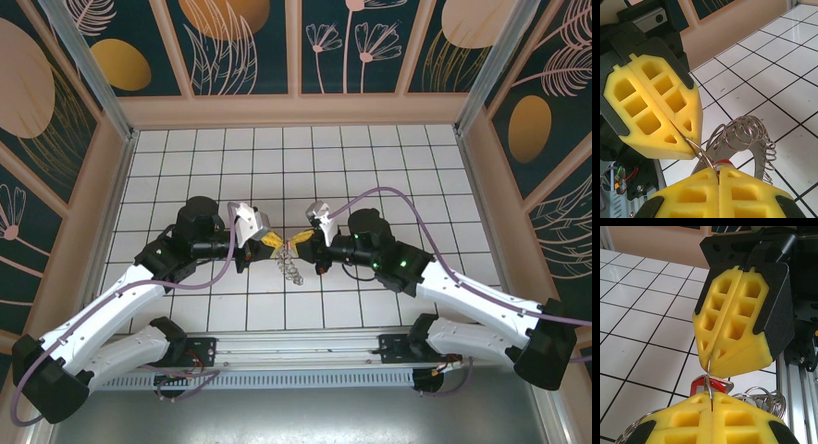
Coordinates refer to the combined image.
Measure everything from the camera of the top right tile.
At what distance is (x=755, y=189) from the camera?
69 mm

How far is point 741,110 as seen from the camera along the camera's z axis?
43.8cm

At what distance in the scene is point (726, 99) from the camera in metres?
0.48

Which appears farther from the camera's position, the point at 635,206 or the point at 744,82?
the point at 744,82

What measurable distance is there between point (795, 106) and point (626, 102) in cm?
37.0

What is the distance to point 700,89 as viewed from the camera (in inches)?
21.87

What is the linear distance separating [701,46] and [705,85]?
201 millimetres

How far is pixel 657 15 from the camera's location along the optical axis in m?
0.13

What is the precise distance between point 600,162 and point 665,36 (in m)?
0.49

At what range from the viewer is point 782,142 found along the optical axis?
0.34 m

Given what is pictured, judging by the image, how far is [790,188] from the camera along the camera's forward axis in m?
0.29

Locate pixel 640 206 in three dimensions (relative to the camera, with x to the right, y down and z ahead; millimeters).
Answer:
(-141, 200, 369)

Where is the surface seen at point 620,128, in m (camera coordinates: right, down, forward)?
(-0.047, 0.010, 0.096)

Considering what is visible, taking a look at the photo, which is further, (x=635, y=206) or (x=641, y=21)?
(x=635, y=206)

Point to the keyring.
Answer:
[762, 141]

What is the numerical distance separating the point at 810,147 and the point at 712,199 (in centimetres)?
31.6

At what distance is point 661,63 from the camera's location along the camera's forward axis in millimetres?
110

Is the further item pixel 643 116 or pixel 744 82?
pixel 744 82
